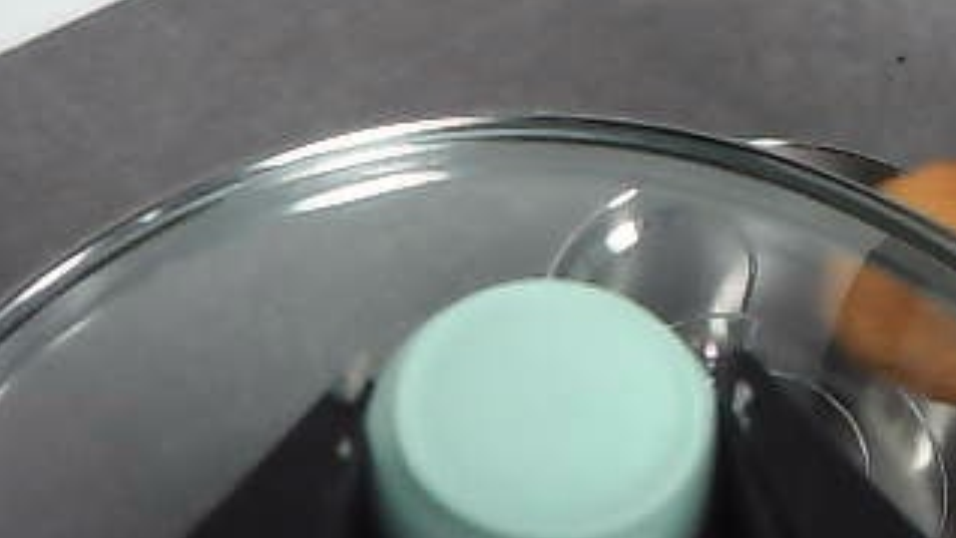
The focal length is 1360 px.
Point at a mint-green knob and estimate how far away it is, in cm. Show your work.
Pixel: (539, 419)
Endpoints: (374, 474), (710, 474)
Size in the image = 710 − 374 = 336 px
True size ≈ 2.6 cm
Depth = focal length × true size / size in the image = 1360 × 2.6 / 336 = 10.5 cm
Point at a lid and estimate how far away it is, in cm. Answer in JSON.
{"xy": [112, 398], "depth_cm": 16.1}
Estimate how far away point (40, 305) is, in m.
0.166
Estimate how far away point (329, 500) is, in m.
0.098
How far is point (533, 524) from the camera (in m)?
0.101
